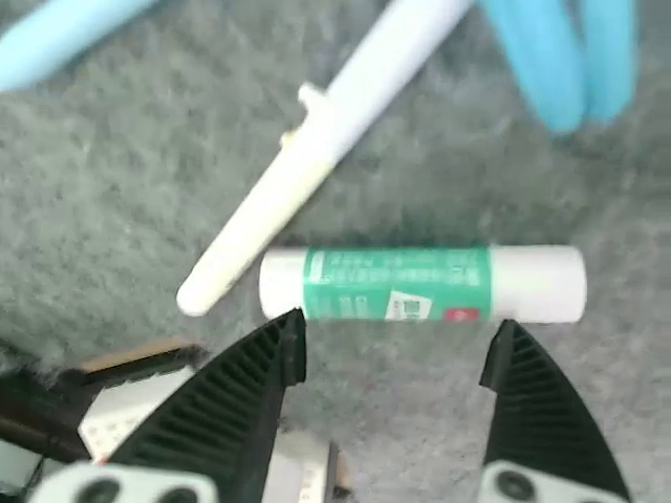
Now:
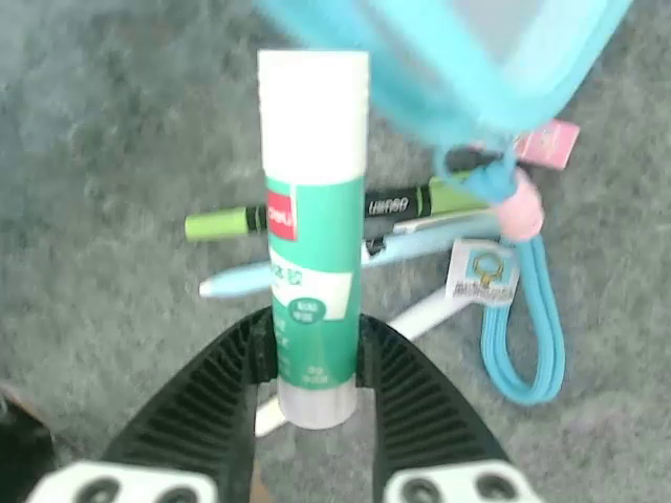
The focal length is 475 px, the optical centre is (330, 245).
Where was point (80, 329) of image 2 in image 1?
out of view
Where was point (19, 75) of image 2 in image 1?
out of view
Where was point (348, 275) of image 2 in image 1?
moved
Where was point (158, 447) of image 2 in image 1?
on the gripper
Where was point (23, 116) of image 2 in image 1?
out of view
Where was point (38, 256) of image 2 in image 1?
out of view
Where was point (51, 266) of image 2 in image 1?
out of view
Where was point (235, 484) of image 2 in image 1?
on the gripper
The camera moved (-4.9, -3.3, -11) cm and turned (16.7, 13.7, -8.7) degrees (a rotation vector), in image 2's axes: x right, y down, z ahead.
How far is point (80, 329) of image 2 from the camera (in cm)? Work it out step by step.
Match in image 1: out of view, so can't triangulate
Depth by eye ≈ 22.2 cm
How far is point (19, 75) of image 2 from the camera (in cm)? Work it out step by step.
Match in image 1: out of view, so can't triangulate
Depth by eye ≈ 18.2 cm
